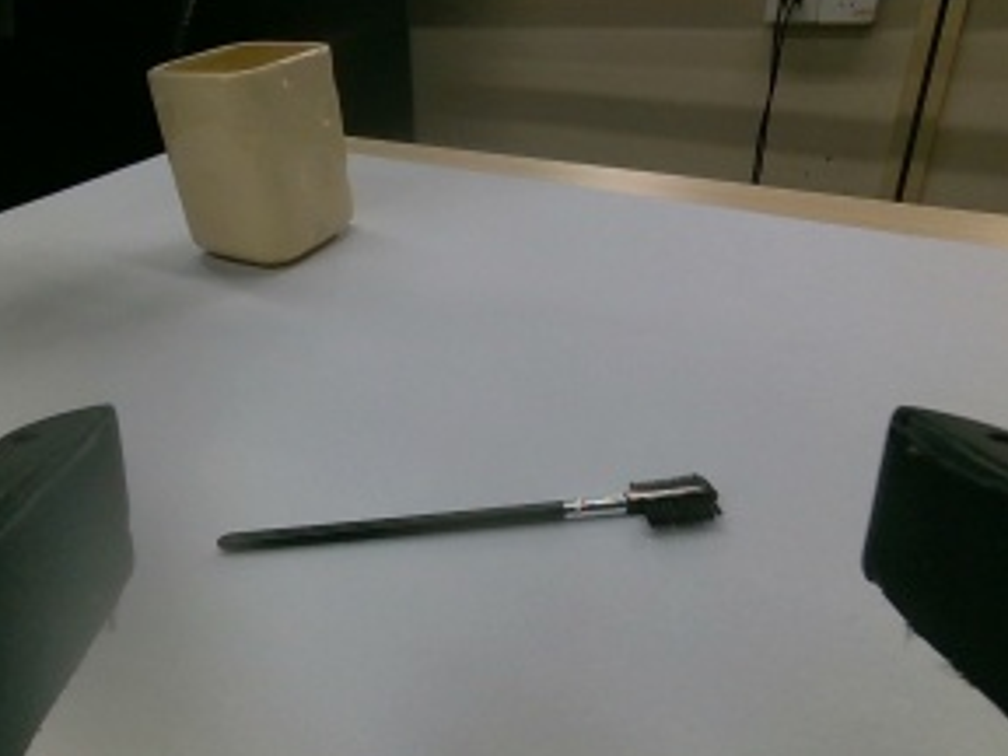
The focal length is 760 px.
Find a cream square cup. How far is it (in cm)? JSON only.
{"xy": [243, 96], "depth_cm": 38.6}
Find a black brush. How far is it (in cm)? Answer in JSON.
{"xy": [670, 502], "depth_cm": 24.0}
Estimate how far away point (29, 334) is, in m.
0.41
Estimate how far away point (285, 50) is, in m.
0.45
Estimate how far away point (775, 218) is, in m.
0.43
